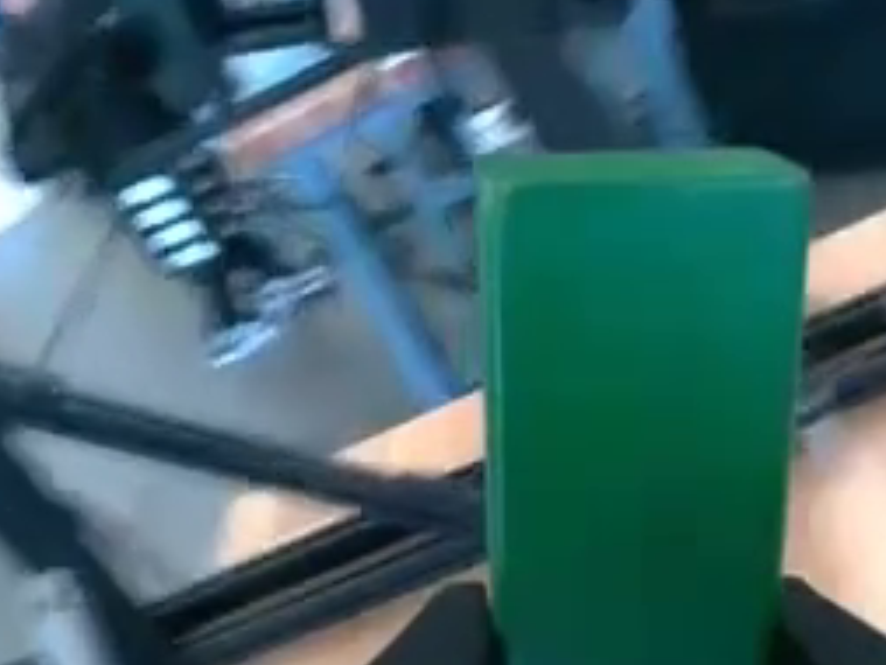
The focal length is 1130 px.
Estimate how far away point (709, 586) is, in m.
0.09
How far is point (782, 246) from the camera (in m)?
0.08
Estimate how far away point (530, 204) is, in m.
0.08
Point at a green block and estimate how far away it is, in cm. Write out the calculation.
Position in the image: (642, 243)
Edges: (492, 558), (779, 558)
Apparent span = 779 - 492 = 287 px
True span: about 2.2 cm
Depth = focal length * true span / apparent span = 1130 * 2.2 / 287 = 8.7 cm
